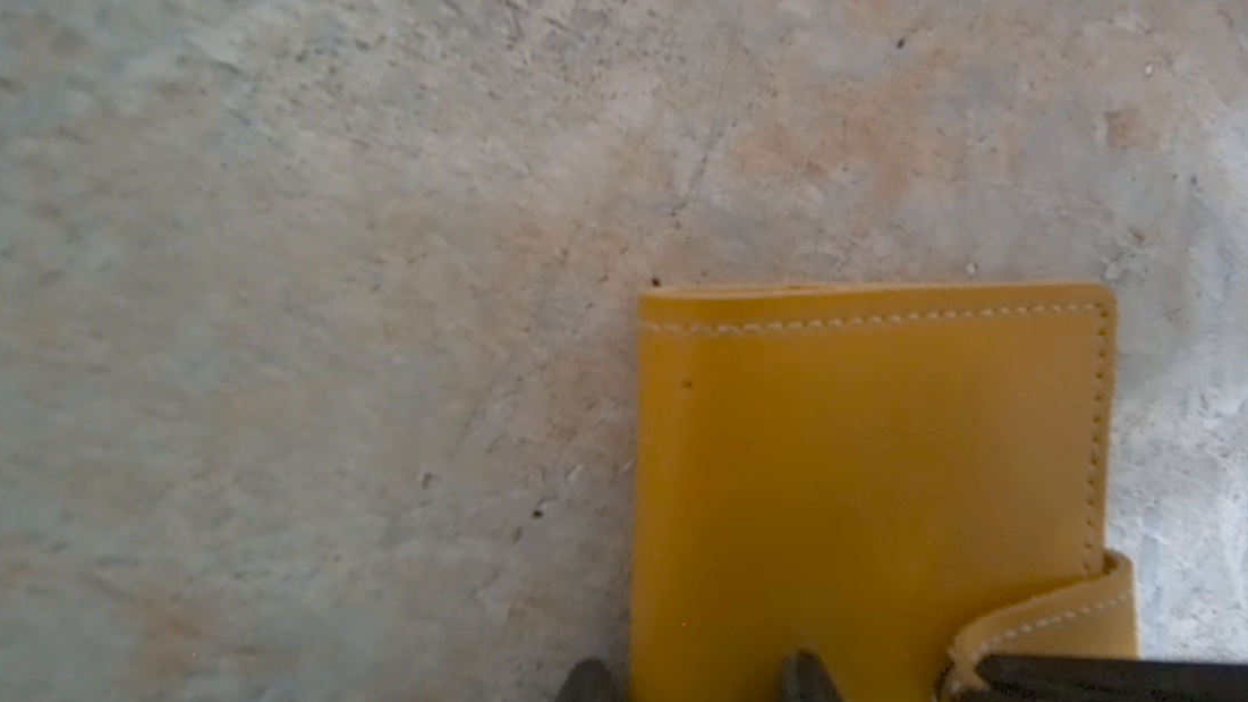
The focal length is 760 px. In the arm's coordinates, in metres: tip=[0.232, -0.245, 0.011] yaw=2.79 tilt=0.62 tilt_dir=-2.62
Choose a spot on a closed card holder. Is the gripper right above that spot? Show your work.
Closed card holder: at (866, 481)
Where the gripper would land: (697, 683)
Offset right in the image ≈ 0.018 m
Offset up in the image ≈ 0.024 m
Image right, in the arm's axes = (cos(yaw), sin(yaw)) = (cos(2.79), sin(2.79)) = (-0.939, 0.344)
Image up, in the arm's axes = (-sin(yaw), cos(yaw)) = (-0.344, -0.939)
Move = offset right * image right + offset up * image up = 0.018 * (-0.939, 0.344) + 0.024 * (-0.344, -0.939) = (-0.025, -0.016) m
New position = tip + move = (0.232, -0.245) + (-0.025, -0.016) = (0.207, -0.261) m
Distance to move = sqrt((-0.025)^2 + (-0.016)^2) = 0.030 m
Lined up (within 0.02 m)? 0.030 >= 0.02, so no
